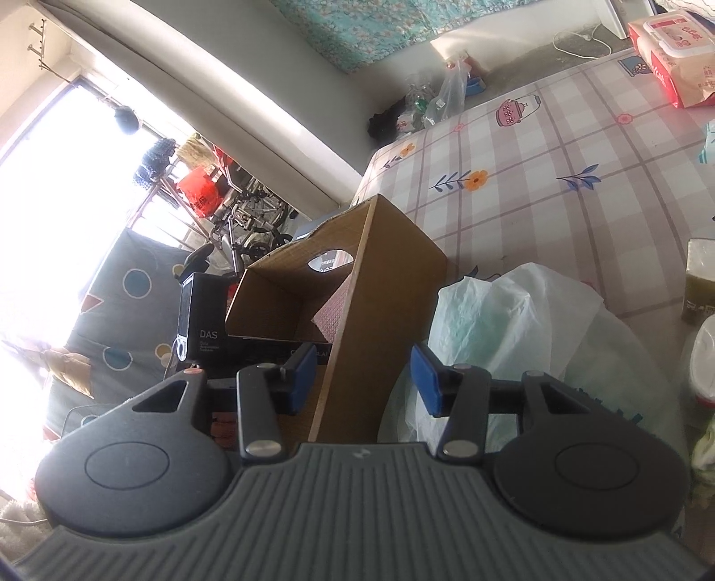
Prompt: Which lies at the greater depth: the point at column 367, row 404 or the point at column 402, row 421? Use a full sentence.
Response: Of the point at column 367, row 404 and the point at column 402, row 421, the camera is farther from the point at column 367, row 404.

Prompt: Between the point at column 174, row 51 and the point at column 581, row 142, which is nearer the lens? Use a full sentence.
Response: Between the point at column 581, row 142 and the point at column 174, row 51, the one more in the foreground is the point at column 581, row 142.

Prompt: What is the distance between the camera and the point at column 436, row 61? A rough figure will do. Use a full sentence.
Response: The photo places the point at column 436, row 61 at a depth of 1613 mm.

Prompt: In three-dimensional space, how far apart are the point at column 581, row 142 and the point at column 402, row 421? A rough figure will do. Use a full sentence.
Response: From the point at column 581, row 142 to the point at column 402, row 421 it is 365 mm.

Prompt: Work out how far the point at column 508, row 102 is from the camera's viewpoint. A rough figure will do. Use a full sentence.
Response: Measured from the camera, the point at column 508, row 102 is 468 mm away.

